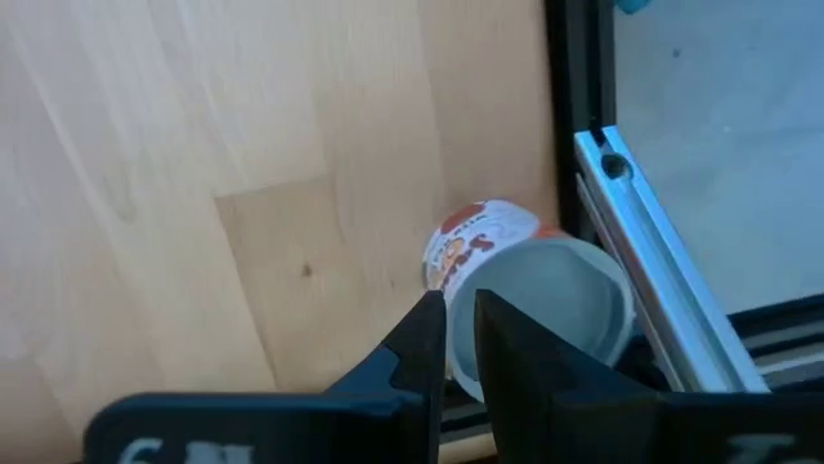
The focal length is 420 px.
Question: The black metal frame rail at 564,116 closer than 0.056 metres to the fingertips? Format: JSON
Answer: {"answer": false}

